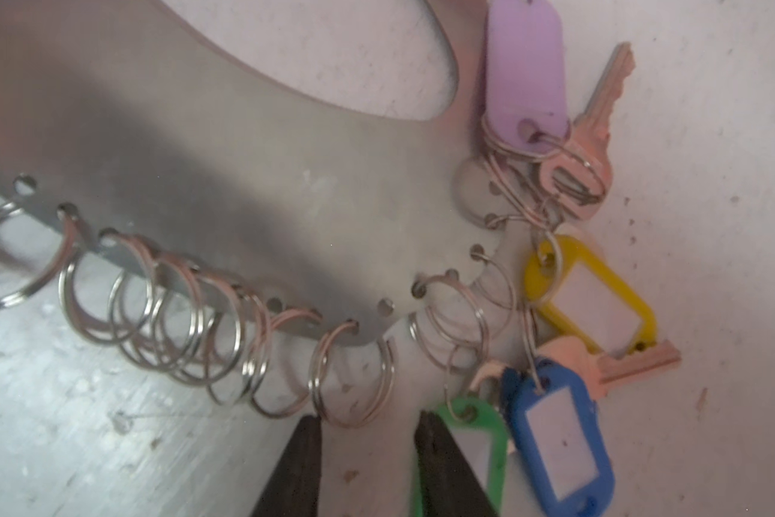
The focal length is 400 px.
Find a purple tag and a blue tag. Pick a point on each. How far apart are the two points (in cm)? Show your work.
Purple tag: pixel (525, 92), depth ~ 11.6 cm
Blue tag: pixel (553, 423), depth ~ 11.0 cm
Difference across the image ~ 8.6 cm
Depth difference = 11.6 - 11.0 = 0.6 cm
Total distance = sqrt(difference across the image**2 + depth difference**2) = sqrt(8.6**2 + 0.6**2) = 8.6 cm
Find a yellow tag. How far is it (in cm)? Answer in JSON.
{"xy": [593, 307], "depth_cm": 12.0}
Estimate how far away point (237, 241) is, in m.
0.098
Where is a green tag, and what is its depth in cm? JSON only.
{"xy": [481, 430], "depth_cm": 10.7}
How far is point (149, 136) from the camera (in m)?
0.094
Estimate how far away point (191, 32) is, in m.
0.098
